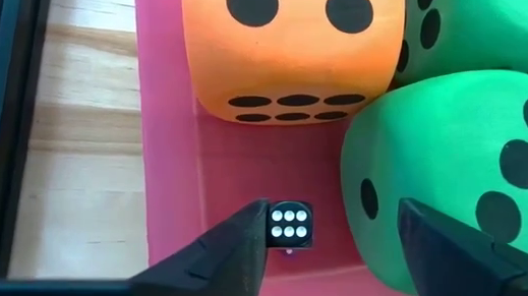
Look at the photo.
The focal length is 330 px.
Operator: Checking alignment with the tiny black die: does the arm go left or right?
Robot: Left
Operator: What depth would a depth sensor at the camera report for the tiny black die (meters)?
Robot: 0.099 meters
